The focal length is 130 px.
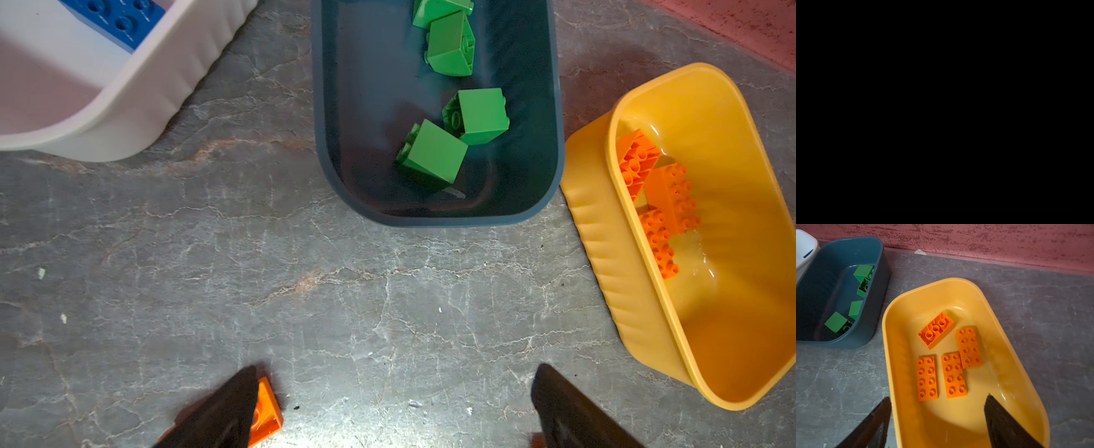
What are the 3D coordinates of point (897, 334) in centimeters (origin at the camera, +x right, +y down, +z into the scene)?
(-8.5, -0.3, 21.4)

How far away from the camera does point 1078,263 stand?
0.29 m

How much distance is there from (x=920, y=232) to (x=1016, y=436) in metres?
0.40

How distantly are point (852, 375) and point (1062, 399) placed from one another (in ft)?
1.16

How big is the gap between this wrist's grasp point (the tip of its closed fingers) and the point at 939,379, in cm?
12.3

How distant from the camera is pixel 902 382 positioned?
0.18 m

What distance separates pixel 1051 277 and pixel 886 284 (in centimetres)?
36.5

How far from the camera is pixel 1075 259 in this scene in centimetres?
28.7

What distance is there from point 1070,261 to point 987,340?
0.27 meters

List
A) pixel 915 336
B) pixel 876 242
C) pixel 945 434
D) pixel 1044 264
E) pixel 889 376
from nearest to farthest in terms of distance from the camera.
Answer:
pixel 889 376 < pixel 945 434 < pixel 915 336 < pixel 876 242 < pixel 1044 264

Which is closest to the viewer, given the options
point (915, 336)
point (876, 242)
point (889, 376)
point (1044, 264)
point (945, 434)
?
point (889, 376)

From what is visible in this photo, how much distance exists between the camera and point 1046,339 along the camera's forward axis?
0.776 ft

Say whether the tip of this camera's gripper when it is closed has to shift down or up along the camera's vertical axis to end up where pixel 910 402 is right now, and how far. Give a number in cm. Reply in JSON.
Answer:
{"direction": "down", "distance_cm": 4.2}

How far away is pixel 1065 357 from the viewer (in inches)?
8.85

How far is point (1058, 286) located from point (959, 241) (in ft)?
0.78

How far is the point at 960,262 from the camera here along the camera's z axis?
313 mm

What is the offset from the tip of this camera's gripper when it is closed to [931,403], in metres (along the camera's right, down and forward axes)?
(-0.015, 0.054, 0.109)

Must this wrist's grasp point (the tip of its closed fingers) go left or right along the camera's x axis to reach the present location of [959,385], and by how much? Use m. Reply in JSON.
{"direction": "right", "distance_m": 0.030}

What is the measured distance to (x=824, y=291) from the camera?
0.28m

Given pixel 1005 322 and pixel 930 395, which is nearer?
pixel 930 395

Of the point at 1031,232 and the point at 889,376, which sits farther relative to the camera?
the point at 1031,232

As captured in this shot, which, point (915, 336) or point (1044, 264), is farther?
point (1044, 264)

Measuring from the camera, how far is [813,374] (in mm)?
233

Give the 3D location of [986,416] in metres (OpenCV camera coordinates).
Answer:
(0.029, 0.053, 0.093)

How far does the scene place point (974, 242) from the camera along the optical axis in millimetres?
305

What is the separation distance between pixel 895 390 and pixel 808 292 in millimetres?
286

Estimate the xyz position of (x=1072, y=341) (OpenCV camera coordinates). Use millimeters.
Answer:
(219, 8, 233)
